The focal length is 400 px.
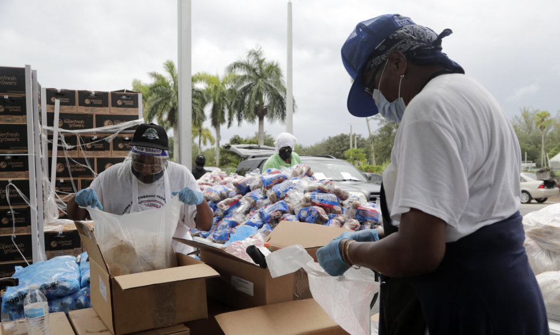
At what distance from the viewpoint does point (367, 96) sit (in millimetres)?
1683

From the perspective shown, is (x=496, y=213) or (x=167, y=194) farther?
(x=167, y=194)

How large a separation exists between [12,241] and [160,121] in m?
29.6

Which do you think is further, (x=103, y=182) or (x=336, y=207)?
(x=336, y=207)

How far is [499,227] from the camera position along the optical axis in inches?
44.1

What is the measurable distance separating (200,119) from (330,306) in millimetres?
35024

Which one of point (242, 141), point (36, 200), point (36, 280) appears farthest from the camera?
point (242, 141)

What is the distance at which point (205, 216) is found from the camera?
9.78ft

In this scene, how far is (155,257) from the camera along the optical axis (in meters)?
2.10

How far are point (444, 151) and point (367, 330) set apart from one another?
0.95m

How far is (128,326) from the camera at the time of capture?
5.73ft

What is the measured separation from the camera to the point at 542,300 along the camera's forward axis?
1.25 m

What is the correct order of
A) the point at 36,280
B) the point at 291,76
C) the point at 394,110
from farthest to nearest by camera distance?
the point at 291,76, the point at 36,280, the point at 394,110

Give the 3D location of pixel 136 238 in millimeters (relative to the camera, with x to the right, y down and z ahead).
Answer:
(-744, 367, 2057)

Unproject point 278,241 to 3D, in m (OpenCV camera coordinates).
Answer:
(-0.01, 0.46, 2.45)

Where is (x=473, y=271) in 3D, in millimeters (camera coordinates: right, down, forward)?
(536, 287, 1100)

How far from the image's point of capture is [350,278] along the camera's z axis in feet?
5.23

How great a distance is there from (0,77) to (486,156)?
5846mm

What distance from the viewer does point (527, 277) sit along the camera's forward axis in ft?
3.83

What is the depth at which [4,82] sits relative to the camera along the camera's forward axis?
5094 millimetres

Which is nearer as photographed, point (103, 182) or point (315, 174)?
point (103, 182)

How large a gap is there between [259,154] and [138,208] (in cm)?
644

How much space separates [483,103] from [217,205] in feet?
18.4
